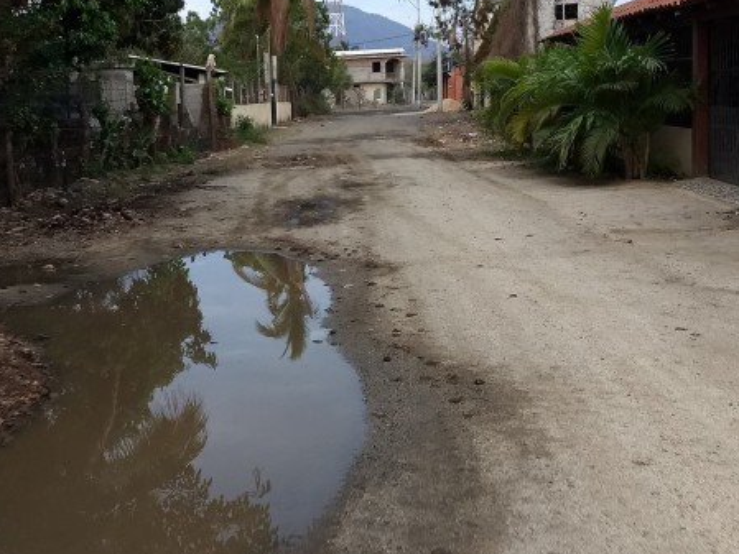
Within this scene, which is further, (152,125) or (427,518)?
(152,125)

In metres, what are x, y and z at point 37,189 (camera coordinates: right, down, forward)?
(-4.96, -1.30, 13.75)

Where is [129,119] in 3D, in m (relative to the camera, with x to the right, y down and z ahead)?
(-4.65, -3.06, 17.94)

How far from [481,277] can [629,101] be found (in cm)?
737

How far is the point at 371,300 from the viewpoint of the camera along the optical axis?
791 centimetres

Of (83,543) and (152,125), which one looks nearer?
(83,543)

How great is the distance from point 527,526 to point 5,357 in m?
3.53

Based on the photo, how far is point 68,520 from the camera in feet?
13.2

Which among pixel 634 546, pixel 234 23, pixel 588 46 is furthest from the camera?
pixel 234 23

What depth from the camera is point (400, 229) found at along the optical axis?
37.4ft

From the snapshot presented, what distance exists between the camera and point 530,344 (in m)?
6.47

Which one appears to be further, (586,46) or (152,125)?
(152,125)

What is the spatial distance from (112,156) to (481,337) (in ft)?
38.9

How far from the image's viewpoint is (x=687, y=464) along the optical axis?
14.6 feet

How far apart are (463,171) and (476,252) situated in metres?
8.53

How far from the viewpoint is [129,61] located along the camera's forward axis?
60.0 feet

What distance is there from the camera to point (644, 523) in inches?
153

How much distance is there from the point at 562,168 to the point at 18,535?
546 inches

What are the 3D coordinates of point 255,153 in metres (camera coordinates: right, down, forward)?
(-2.95, -3.21, 24.37)

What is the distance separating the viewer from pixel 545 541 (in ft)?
12.3

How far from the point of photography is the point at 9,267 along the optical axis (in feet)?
30.5

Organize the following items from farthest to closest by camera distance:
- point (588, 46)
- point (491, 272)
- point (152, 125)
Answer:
point (152, 125)
point (588, 46)
point (491, 272)

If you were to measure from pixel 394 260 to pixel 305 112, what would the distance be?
45511mm
